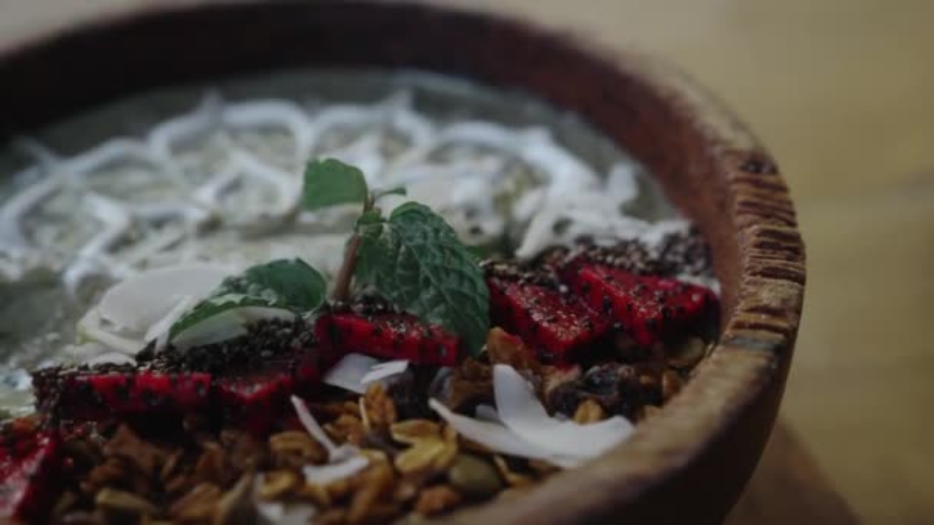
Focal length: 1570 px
Input: Please report the distance between the lens and the coconut flake at x=549, y=427.
Output: 24.9 cm
Input: I'd like the real length of the mint leaf at x=260, y=293, please.
Output: 2.8 cm
Input: So how far away from us is the mint sprig at x=369, y=263 in this picture?
Output: 27.3 cm
Input: How long is the mint sprig at x=369, y=263 in reality?
Output: 5.4 cm
Input: I want to know how far the mint stem at x=349, y=260 is from the camera.
Output: 27.7 cm
